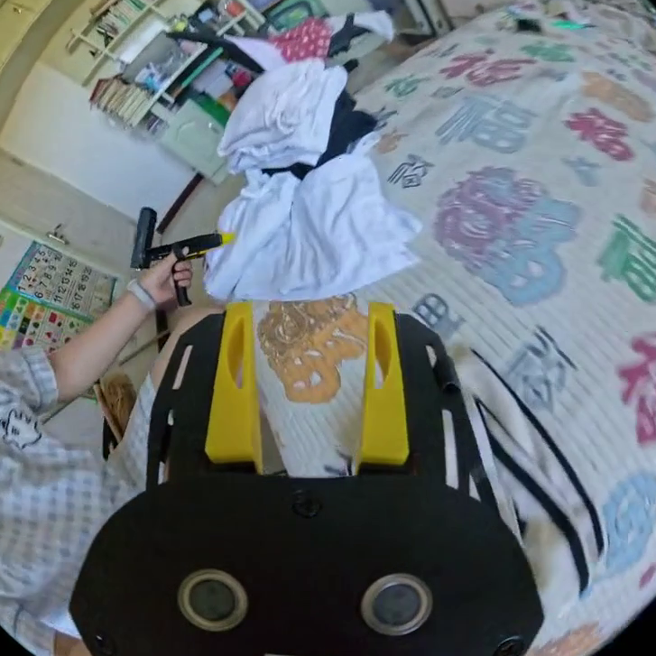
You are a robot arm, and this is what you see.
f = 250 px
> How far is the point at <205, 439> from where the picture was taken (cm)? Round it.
Approximately 6 cm
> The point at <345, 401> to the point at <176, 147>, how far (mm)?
Approximately 2053 mm
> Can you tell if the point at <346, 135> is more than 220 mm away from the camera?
Yes
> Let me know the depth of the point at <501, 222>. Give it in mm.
Approximately 242 mm
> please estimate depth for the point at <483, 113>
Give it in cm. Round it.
Approximately 28 cm
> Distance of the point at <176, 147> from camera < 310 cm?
Yes
